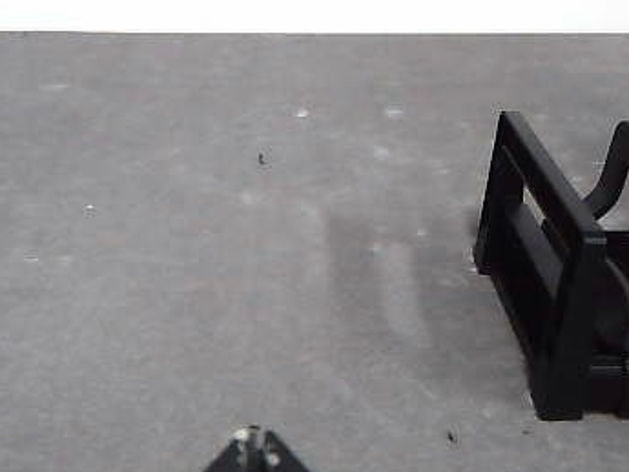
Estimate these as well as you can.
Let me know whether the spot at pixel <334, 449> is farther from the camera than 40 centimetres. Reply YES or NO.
NO.
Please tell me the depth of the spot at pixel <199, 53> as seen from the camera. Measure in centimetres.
69.5 centimetres.
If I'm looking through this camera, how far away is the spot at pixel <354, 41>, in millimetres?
739 millimetres.
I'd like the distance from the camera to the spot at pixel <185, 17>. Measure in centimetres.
75.3 centimetres.
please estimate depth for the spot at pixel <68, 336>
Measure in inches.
13.6 inches.
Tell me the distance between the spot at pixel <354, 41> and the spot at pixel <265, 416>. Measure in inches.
19.5 inches.
